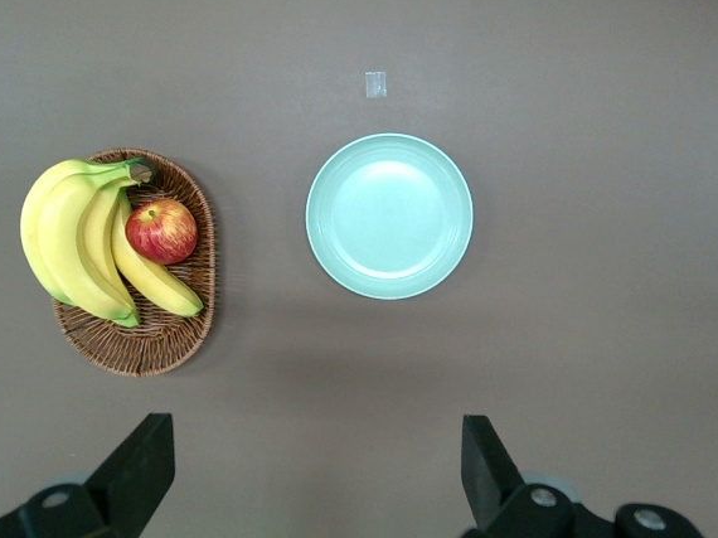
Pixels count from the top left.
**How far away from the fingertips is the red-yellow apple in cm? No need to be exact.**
44 cm.

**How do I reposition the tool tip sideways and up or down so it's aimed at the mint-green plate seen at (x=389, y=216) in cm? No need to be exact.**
6 cm to the right and 5 cm up.

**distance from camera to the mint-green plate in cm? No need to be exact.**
60 cm.

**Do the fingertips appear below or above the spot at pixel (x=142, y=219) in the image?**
Below.

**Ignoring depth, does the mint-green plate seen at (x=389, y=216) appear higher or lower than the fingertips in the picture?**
Higher.

